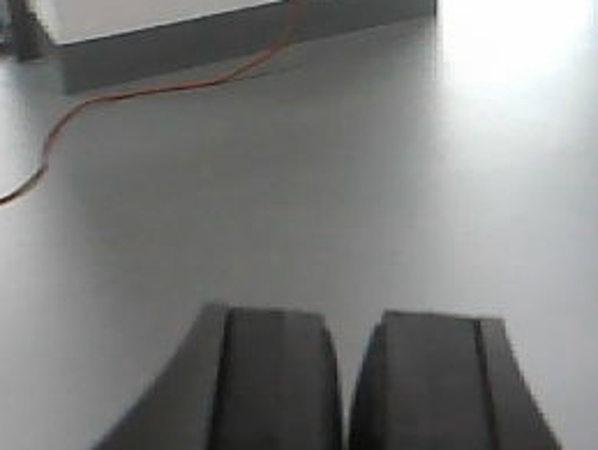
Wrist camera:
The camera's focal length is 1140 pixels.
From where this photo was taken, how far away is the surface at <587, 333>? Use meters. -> 1.61 meters
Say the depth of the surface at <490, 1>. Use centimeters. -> 263 centimeters
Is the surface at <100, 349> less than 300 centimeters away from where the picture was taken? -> yep
